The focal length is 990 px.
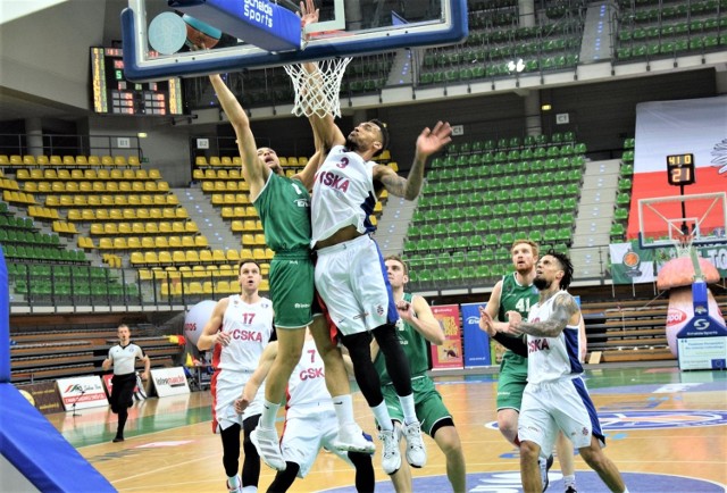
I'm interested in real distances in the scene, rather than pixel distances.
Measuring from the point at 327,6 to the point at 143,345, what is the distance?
1914 cm

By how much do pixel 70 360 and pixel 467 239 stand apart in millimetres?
11701

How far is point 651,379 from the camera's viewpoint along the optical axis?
63.1ft

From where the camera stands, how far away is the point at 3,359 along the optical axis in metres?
4.51

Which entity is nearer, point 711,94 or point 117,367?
point 117,367

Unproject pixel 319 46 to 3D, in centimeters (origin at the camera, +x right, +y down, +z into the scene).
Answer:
(-29, -133, 655)

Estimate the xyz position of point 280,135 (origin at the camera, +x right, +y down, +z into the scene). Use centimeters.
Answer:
(-310, -411, 3656)

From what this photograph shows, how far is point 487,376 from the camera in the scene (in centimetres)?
2370

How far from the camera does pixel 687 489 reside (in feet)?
26.7

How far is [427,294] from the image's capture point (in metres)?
27.2

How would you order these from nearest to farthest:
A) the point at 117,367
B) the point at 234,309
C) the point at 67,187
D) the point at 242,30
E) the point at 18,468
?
the point at 18,468, the point at 242,30, the point at 234,309, the point at 117,367, the point at 67,187

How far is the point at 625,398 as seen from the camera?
16.0 metres

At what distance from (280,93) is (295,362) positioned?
26409 millimetres

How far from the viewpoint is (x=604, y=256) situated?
1005 inches

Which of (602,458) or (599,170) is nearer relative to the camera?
(602,458)

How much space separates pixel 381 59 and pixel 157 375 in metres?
13.5

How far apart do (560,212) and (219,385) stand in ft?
69.7

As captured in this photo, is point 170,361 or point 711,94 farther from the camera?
point 711,94

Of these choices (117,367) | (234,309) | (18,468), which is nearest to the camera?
(18,468)

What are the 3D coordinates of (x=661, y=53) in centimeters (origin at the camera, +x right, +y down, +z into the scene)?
(895, -578, 2958)

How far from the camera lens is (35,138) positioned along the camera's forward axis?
104 ft

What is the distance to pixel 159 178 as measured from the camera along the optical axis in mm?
31703

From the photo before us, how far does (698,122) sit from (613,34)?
3770mm
